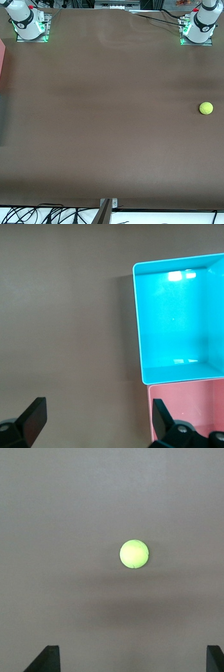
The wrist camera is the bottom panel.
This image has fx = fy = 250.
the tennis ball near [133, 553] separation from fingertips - 403 mm.
